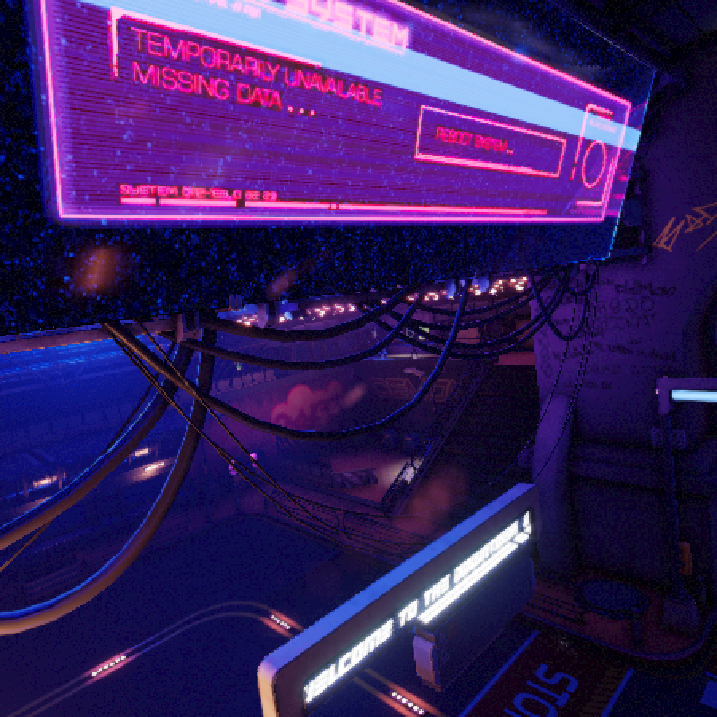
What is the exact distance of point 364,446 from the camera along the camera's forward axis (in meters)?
36.5

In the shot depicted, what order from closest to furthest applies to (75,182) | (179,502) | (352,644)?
(75,182) → (352,644) → (179,502)

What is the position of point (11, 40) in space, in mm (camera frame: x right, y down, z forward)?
(-2539, -2326, 3502)

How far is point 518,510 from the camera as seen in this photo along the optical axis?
8.03 m

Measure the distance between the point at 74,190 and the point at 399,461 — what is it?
29970 millimetres

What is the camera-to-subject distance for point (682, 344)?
1610 cm

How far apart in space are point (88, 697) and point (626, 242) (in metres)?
21.5

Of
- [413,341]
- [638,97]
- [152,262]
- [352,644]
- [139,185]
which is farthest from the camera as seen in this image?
[638,97]

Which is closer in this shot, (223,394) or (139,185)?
(139,185)

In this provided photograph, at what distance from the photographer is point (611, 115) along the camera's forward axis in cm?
1110

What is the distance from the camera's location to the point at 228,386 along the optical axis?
31089 millimetres

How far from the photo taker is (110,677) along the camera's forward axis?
15.8 meters

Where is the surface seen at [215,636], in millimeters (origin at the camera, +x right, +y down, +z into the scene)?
(-4938, 9501, 17364)

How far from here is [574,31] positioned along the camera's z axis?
904 cm

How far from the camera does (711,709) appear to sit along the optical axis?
42.4 feet

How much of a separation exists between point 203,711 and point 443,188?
15060mm

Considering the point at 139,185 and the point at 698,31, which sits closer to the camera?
the point at 139,185

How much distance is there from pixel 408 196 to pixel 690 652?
49.0 feet

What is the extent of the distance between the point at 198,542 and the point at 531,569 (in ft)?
66.8

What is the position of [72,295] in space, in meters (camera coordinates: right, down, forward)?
(-2.54, -0.56, 4.33)

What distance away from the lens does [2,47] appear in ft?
11.4

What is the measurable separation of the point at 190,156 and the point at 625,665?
656 inches

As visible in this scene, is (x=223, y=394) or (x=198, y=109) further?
(x=223, y=394)
